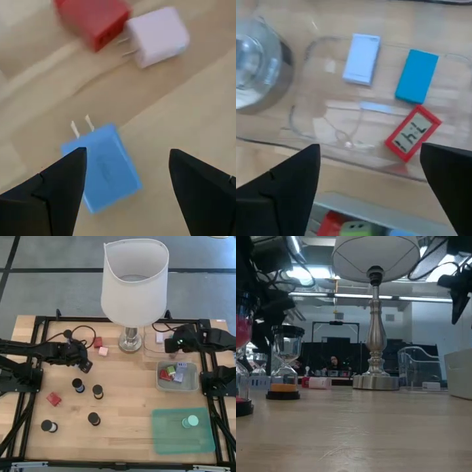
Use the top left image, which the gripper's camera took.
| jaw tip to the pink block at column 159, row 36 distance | 122 mm. |
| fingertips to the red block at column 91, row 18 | 131 mm. |
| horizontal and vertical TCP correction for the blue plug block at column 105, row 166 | 12 mm left, 31 mm down. |
